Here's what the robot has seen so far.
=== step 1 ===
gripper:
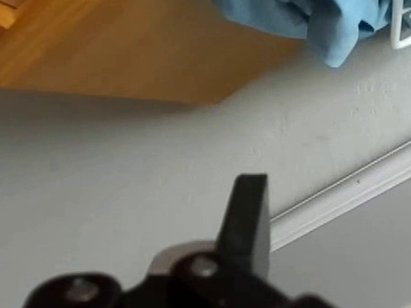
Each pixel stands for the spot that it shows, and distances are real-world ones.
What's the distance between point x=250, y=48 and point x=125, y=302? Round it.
46 centimeters.
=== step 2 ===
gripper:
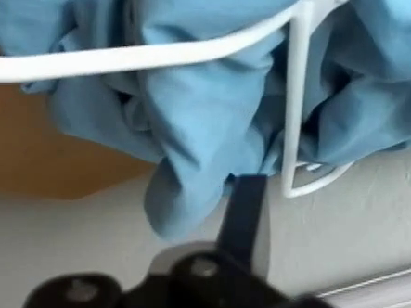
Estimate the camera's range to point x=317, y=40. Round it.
24 centimeters.
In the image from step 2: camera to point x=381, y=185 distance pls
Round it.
45 centimeters.
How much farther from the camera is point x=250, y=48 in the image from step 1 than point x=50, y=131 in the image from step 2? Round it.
14 centimeters.
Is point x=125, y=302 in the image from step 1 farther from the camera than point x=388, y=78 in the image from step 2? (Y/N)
N.
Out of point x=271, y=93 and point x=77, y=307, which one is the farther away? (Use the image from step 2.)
Point x=271, y=93.
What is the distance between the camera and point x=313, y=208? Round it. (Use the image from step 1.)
59 centimeters.
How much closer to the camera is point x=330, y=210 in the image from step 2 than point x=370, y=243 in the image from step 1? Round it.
9 centimeters.
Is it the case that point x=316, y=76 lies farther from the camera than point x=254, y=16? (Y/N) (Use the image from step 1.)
Y.
